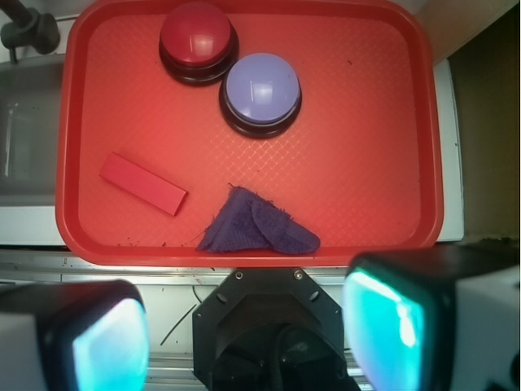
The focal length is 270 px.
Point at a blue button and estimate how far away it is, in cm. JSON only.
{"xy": [262, 91], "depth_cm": 25.6}
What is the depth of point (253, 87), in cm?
25.6
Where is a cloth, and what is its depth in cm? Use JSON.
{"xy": [260, 227], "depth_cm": 26.4}
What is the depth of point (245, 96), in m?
0.257
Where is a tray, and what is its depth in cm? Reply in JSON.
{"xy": [366, 163], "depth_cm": 28.8}
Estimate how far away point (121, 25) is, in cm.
29.2
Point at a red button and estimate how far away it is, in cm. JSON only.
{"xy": [197, 39], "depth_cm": 25.7}
